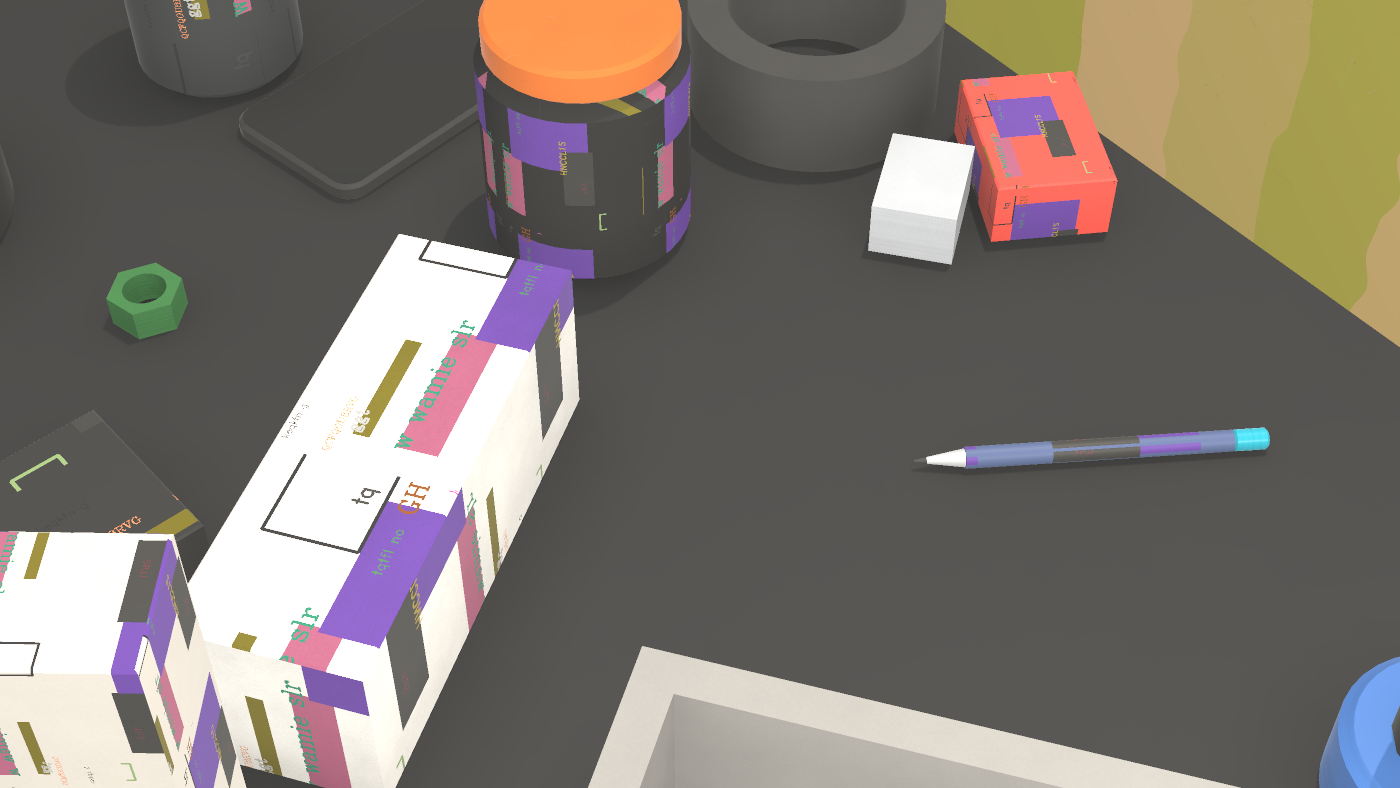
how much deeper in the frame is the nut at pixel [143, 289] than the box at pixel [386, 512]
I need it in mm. 161
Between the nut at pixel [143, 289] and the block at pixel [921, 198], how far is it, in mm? 310
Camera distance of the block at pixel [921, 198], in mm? 822
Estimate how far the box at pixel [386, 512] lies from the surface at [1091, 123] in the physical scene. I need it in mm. 357
